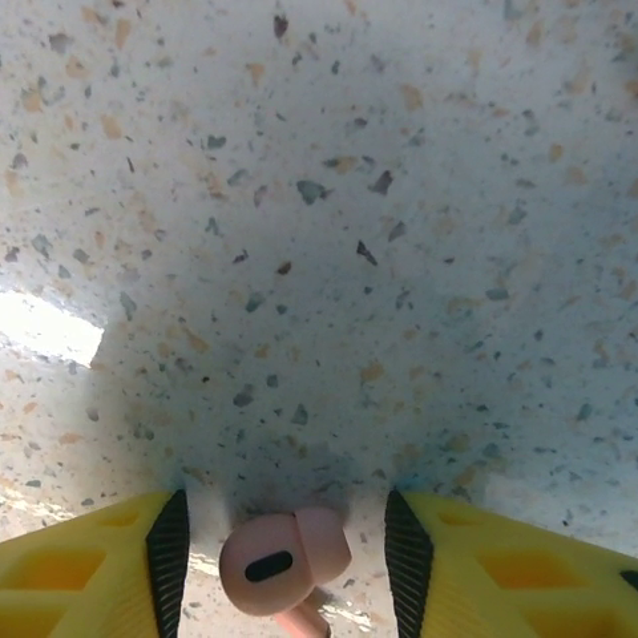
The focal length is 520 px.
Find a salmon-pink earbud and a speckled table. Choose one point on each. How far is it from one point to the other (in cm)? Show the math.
Salmon-pink earbud: at (279, 565), depth ≈ 8.4 cm
Speckled table: at (291, 200), depth ≈ 7.3 cm
Gap across the image ≈ 5.7 cm
Depth gap = 8.4 − 7.3 = 1.1 cm
Distance = √(gap across the image² + depth gap²) = √(5.7² + 1.1²) = 5.8 cm
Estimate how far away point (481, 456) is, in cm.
8.7
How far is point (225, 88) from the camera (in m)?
0.069
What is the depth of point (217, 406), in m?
0.085
